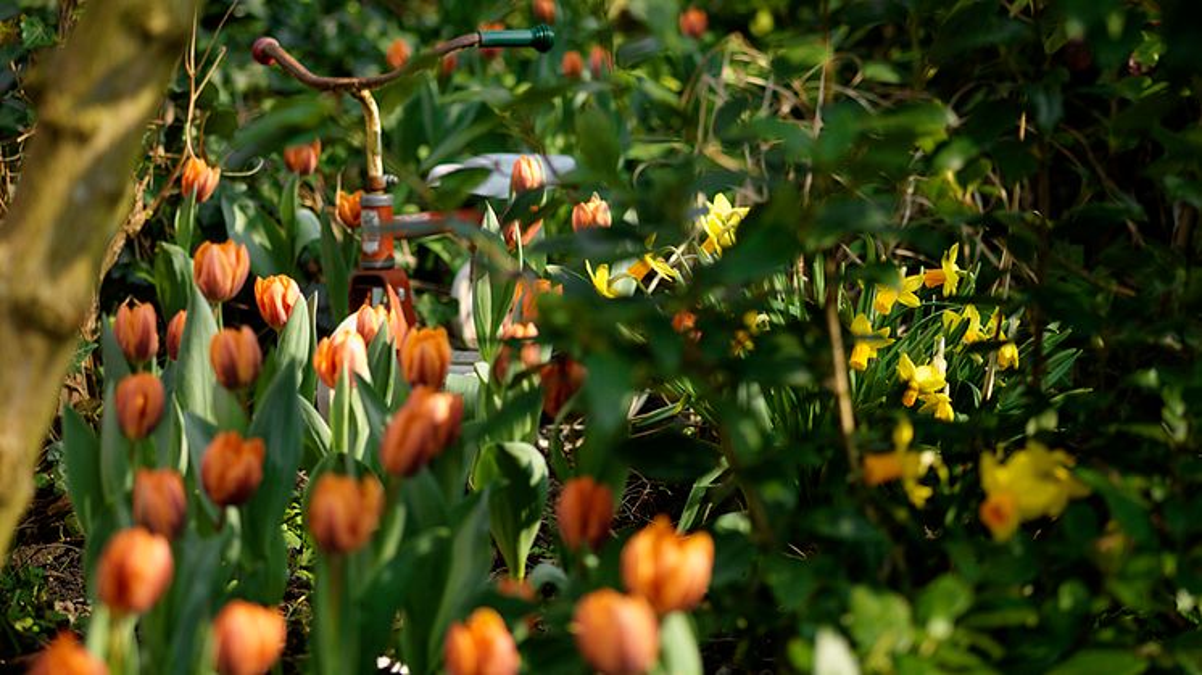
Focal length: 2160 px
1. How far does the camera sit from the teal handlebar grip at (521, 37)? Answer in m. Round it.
2.1 m.
